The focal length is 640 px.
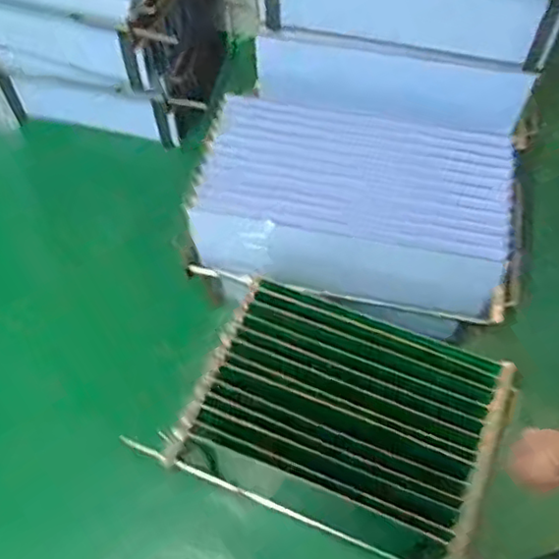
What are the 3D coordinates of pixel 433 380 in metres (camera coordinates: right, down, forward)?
(0.278, 0.182, 1.146)

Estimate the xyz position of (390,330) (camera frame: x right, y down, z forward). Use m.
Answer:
(0.210, 0.097, 1.208)

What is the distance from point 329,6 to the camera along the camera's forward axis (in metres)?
1.425

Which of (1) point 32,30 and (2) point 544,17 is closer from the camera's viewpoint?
(2) point 544,17

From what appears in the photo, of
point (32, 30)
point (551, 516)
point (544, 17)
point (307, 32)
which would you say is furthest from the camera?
point (32, 30)

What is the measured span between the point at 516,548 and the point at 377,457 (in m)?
0.259

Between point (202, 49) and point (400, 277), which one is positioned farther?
point (202, 49)

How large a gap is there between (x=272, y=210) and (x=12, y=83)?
985 mm

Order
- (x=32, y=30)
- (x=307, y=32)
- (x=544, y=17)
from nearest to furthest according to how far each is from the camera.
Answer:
(x=544, y=17), (x=307, y=32), (x=32, y=30)

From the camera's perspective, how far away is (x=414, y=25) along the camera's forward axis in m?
1.445

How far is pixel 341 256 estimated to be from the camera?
144.3 centimetres

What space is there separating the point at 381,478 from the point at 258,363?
301 mm

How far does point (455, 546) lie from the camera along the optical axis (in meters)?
1.027

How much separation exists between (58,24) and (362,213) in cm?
90.0

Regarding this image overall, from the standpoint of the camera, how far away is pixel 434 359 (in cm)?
116.3

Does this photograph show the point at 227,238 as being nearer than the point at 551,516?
No

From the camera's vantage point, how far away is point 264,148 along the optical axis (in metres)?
1.402

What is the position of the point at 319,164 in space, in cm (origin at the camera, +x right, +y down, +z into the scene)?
(8.7, -24.8, 139.1)

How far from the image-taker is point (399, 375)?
1.159m

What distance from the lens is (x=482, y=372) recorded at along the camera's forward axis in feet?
3.762

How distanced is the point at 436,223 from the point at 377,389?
15.81 inches

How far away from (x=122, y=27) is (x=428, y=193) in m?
0.778

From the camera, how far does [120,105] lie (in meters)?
1.812
